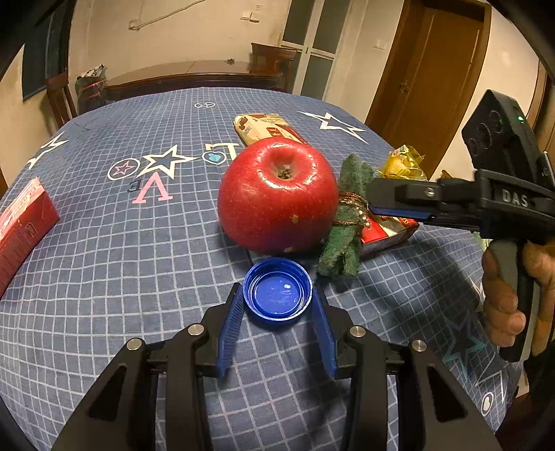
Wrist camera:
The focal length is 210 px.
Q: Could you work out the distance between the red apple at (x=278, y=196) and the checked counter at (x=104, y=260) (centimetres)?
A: 13.1 centimetres
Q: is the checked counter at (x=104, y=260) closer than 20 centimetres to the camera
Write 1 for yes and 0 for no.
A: 1
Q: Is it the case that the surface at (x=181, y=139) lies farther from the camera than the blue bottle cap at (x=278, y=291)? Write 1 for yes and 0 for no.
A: 1
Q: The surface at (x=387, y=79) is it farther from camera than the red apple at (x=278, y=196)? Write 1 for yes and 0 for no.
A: 1
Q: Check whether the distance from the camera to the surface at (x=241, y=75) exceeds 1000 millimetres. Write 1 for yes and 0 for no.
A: 0
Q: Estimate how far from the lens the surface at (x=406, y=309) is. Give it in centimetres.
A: 14.0 centimetres
